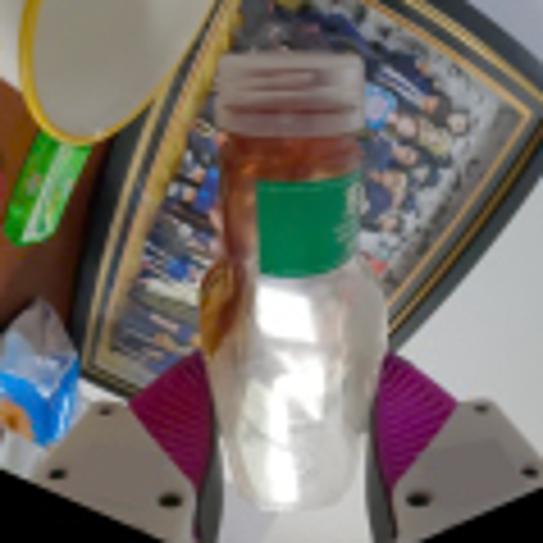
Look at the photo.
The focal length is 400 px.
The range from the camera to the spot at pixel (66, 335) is 322 mm.
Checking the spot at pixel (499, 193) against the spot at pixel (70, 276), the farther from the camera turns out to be the spot at pixel (70, 276).
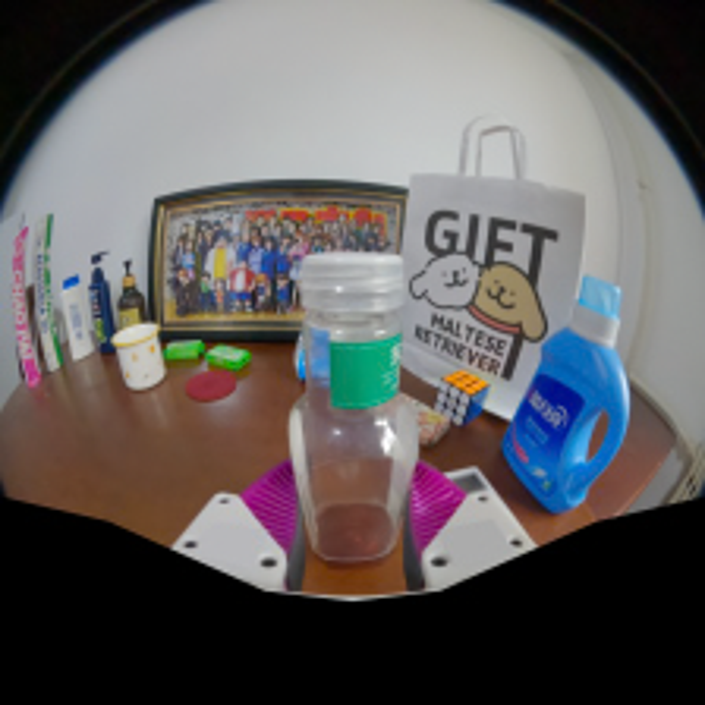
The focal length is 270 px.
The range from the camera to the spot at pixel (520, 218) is 275 mm.
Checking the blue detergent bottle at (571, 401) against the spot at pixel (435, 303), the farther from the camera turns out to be the spot at pixel (435, 303).
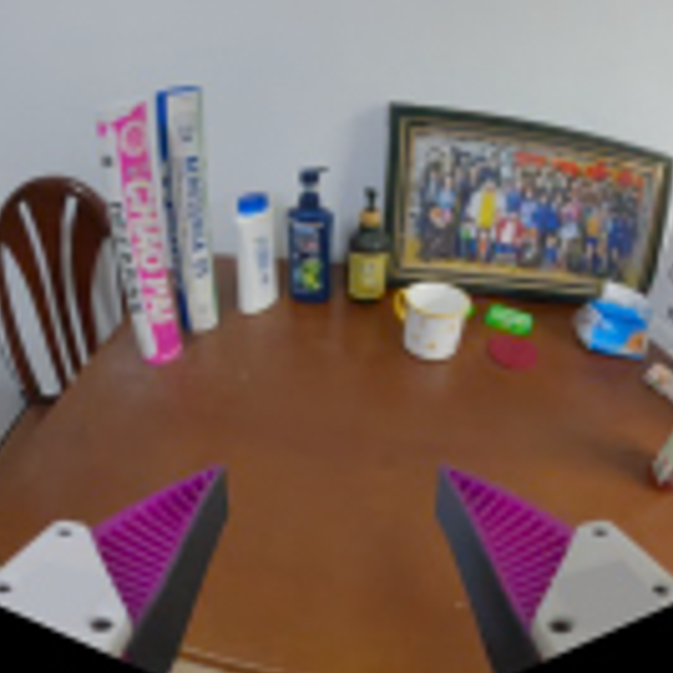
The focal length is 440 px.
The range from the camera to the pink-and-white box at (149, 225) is 521 mm.
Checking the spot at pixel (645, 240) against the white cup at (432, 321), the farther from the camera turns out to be the spot at pixel (645, 240).
